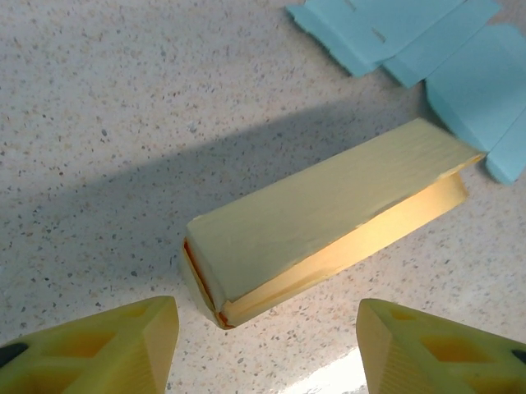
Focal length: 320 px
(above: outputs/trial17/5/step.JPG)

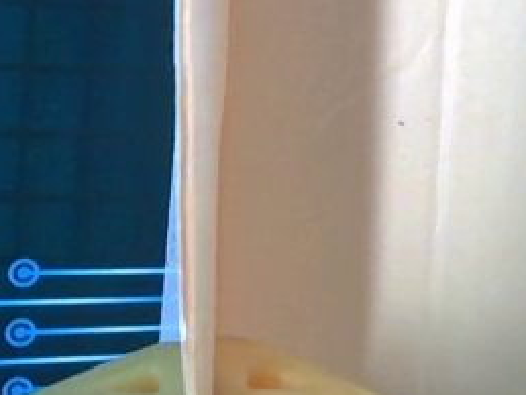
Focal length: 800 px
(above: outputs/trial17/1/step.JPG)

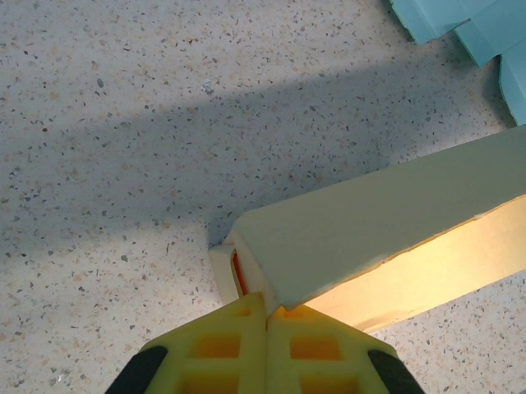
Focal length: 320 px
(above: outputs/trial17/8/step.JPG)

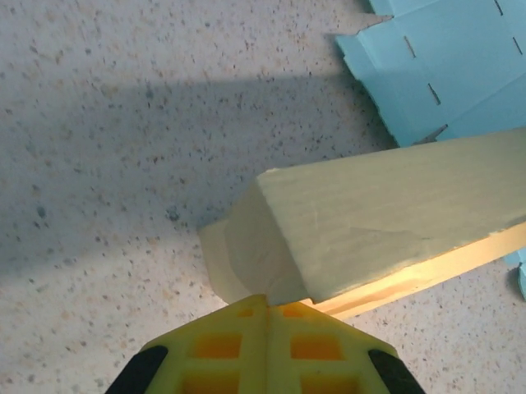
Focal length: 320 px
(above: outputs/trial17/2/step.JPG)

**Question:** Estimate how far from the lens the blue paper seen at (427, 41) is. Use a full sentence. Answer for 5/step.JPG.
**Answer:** From the lens, the blue paper seen at (427, 41) is about 35.1 centimeters away.

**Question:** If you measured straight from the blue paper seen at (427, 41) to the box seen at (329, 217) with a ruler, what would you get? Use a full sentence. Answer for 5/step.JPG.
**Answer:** Going straight from the blue paper seen at (427, 41) to the box seen at (329, 217) covers 32.4 centimeters.

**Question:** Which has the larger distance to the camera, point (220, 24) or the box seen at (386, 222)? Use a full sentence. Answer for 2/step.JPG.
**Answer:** Between point (220, 24) and the box seen at (386, 222), the greater distance from the camera belongs to point (220, 24).

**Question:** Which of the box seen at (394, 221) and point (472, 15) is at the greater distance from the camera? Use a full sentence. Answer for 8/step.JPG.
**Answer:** Of the two, the box seen at (394, 221) and point (472, 15), the farther is point (472, 15).

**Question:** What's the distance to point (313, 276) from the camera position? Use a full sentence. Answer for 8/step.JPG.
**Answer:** Point (313, 276) has a depth from the camera of 8.8 centimeters.

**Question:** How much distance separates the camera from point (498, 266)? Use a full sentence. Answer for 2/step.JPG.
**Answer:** Point (498, 266) sits 27.0 centimeters from the camera.

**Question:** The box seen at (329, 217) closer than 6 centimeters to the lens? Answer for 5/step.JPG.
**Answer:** no

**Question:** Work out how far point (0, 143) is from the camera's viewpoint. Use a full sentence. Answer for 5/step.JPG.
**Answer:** Point (0, 143) appears at a camera distance of 21.4 centimeters.

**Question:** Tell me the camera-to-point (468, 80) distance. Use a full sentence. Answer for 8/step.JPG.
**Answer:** Point (468, 80) appears at a camera distance of 26.1 centimeters.

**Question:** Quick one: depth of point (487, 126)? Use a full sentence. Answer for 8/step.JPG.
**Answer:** In camera coordinates, point (487, 126) has a depth of 26.3 centimeters.

